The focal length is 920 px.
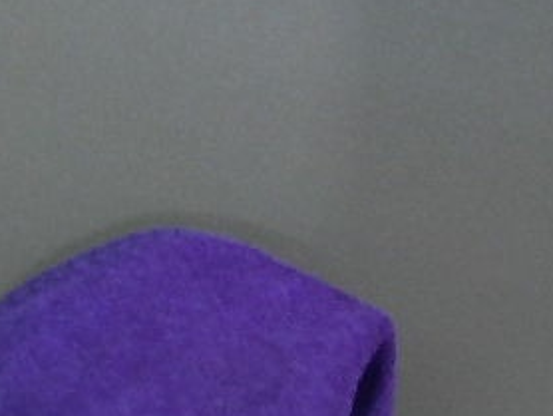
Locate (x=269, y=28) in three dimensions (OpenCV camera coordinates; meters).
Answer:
(-0.001, -0.035, 0.189)

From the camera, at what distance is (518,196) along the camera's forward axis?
0.609 feet

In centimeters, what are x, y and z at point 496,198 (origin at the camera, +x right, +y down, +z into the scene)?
(4.5, -0.2, 18.6)

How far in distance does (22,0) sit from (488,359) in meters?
0.118

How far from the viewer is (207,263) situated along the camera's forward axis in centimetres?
17.2

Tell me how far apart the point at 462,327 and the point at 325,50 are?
6.2 centimetres

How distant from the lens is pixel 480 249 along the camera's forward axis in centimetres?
18.6

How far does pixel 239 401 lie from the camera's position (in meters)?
0.156

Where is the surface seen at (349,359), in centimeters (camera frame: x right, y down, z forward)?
(1.3, 2.7, 16.3)

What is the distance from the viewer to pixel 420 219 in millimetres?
186

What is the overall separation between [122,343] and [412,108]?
74 mm

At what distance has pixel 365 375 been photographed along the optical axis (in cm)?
17.0

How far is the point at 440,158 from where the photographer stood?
0.612ft

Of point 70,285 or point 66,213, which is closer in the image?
point 70,285

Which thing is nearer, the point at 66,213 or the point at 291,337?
the point at 291,337

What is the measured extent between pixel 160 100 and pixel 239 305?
0.048 meters

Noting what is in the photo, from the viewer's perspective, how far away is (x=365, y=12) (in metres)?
0.188

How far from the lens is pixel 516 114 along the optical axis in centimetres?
18.6

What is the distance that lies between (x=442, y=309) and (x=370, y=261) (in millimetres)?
18

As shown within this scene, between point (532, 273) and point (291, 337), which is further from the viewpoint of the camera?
point (532, 273)
